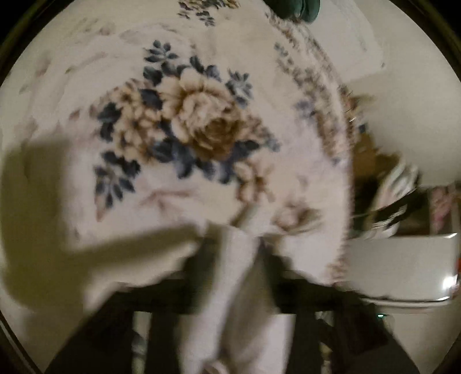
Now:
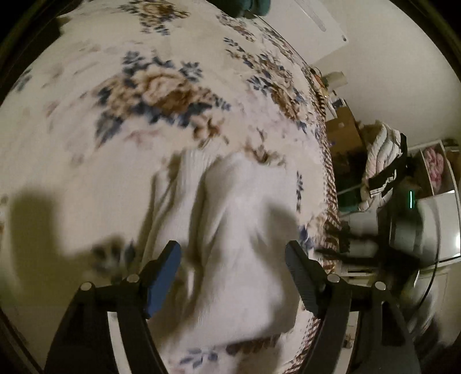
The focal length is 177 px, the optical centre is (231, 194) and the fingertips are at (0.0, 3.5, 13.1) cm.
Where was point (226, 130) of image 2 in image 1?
[273, 182]
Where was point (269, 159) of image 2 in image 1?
[309, 217]
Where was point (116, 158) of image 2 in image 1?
[130, 236]
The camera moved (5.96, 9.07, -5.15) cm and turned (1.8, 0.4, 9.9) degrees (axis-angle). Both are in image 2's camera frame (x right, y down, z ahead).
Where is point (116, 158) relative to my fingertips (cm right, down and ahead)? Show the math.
Match in image 1: (130, 236)
Lens distortion: too large to triangulate
Estimated depth ≈ 17.0 cm
Right of the camera ≈ -13.3 cm
Down from the camera ≈ -4.2 cm
Offset = (right, down, depth) - fingertips = (-13.3, -4.2, 17.0) - (0.0, 3.5, 13.1) = (-13.3, -7.7, 3.9) cm
If I closed now, would that point be between the fingertips? no
